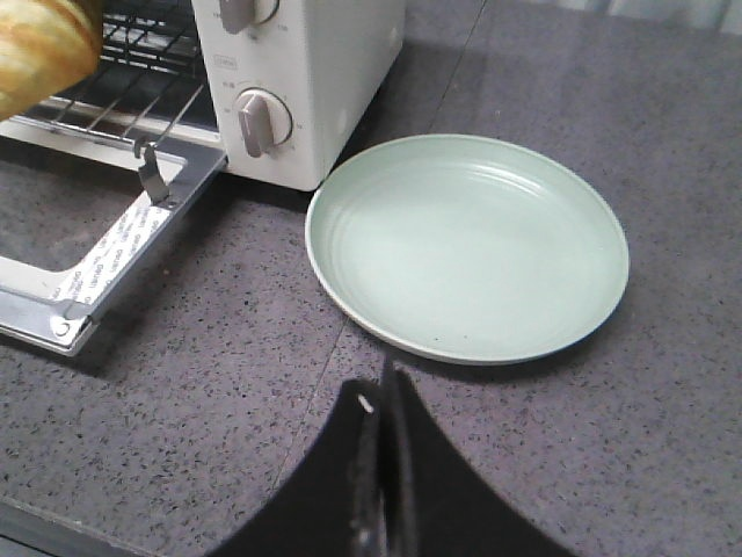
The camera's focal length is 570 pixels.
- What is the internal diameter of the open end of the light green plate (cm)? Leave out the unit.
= 18.8
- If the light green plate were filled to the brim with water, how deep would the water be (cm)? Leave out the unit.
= 2.4
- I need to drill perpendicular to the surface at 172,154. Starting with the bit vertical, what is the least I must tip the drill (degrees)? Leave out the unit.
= 7
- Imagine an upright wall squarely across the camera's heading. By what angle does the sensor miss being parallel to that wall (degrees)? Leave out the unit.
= 49
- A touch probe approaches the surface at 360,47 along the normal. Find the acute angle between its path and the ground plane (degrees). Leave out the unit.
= 0
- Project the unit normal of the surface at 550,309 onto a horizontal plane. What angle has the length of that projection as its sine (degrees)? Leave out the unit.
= 14
